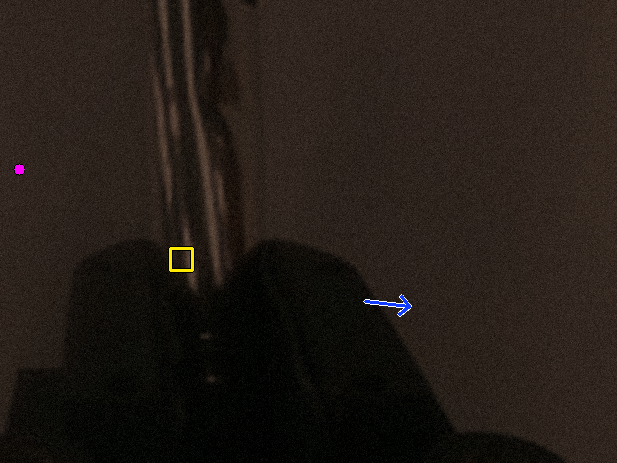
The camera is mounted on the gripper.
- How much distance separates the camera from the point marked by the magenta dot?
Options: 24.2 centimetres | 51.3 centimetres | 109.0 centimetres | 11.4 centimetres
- 11.4 centimetres
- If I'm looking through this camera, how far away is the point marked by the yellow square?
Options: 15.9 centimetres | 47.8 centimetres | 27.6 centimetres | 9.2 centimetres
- 9.2 centimetres
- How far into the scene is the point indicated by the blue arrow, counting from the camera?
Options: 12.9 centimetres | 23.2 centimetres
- 12.9 centimetres
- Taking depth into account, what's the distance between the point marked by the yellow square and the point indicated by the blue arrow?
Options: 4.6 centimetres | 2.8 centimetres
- 4.6 centimetres
